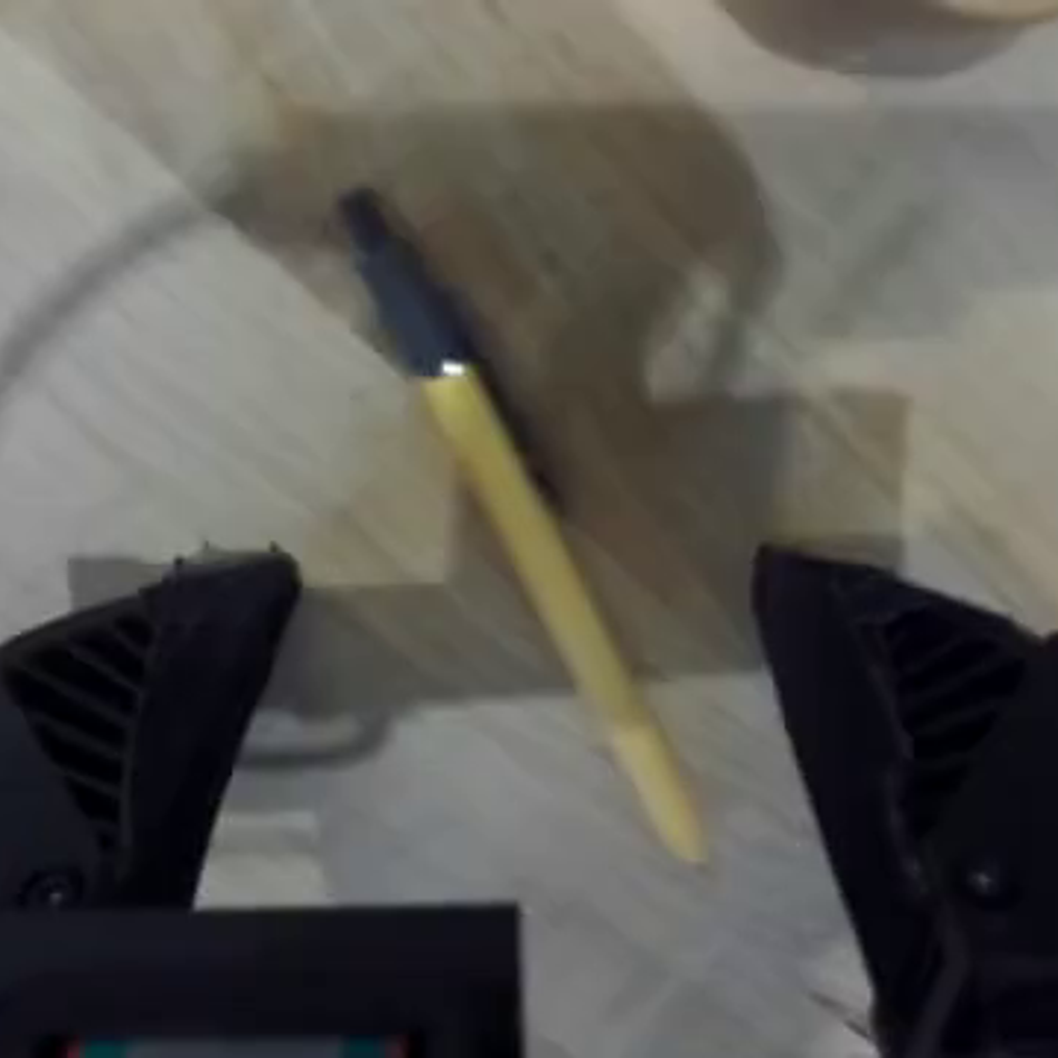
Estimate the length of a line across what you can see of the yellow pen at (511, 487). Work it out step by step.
Physical span ~ 13.9 cm
Edges: (353, 196), (704, 841)
Apparent span = sqrt((704 - 353)**2 + (841 - 196)**2) = 734 px
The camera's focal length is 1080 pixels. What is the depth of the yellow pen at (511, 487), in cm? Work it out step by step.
Distance = focal length * physical span / apparent span = 1080 * 13.9 / 734 = 20.5 cm
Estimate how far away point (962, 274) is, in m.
0.19
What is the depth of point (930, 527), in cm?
19.9
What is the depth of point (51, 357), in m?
0.18
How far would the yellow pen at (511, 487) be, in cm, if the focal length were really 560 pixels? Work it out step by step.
Distance = focal length * physical span / apparent span = 560 * 13.9 / 734 = 10.6 cm
